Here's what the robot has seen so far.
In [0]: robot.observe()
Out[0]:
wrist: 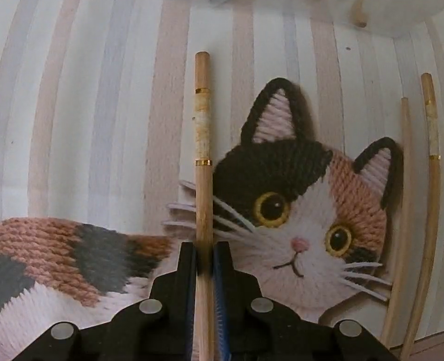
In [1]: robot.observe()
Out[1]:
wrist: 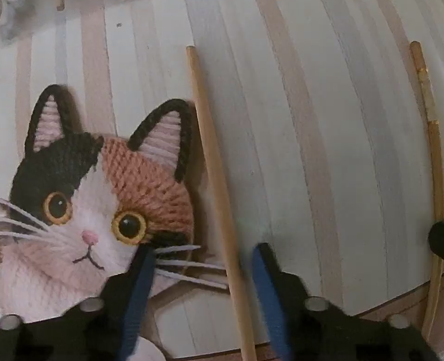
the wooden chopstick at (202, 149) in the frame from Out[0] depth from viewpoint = 12.8 cm.
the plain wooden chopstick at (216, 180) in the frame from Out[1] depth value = 12.6 cm.
